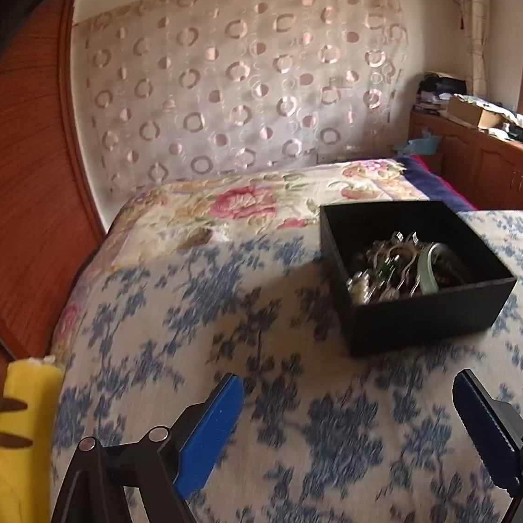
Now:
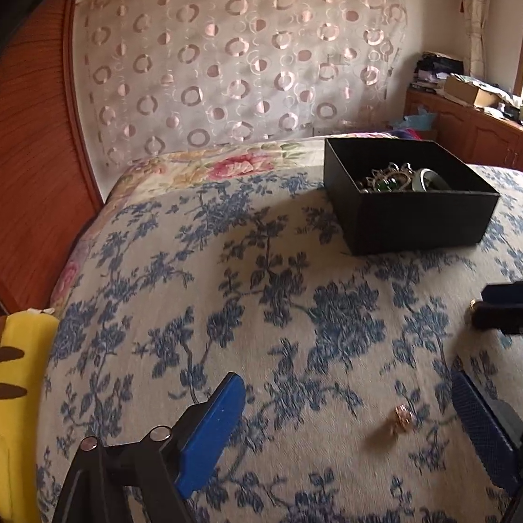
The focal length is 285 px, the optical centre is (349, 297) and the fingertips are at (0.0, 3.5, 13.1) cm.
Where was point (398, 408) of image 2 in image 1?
out of view
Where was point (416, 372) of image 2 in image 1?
[412, 495]
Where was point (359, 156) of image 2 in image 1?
[358, 224]
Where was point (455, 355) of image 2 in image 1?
[454, 473]
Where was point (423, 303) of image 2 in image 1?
[425, 414]
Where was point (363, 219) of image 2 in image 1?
[360, 328]
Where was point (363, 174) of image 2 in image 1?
[363, 245]
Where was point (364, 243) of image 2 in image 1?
[361, 348]
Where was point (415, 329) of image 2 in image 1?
[415, 447]
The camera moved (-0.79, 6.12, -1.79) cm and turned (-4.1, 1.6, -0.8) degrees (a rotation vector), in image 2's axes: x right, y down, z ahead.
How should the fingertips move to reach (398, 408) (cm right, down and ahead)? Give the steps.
In image 1: out of view, so can't triangulate
Depth by eye ≈ 13.5 cm
Right of the camera ≈ 2.5 cm
Down from the camera ≈ 5.6 cm
Offset = (right, down, depth) - fingertips = (2.5, 5.6, 13.5) - (0.0, 3.5, 13.1) = (2.5, 2.1, 0.4) cm
Between the fingers? no
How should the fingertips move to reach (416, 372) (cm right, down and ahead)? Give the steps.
In image 1: (412, 495)
Lens distortion: too large to triangulate
Depth by eye ≈ 15.9 cm
Right of the camera ≈ 3.9 cm
Down from the camera ≈ 4.4 cm
Offset = (right, down, depth) - fingertips = (3.9, 4.4, 15.9) - (0.0, 3.5, 13.1) = (3.9, 0.9, 2.8) cm
Between the fingers? no
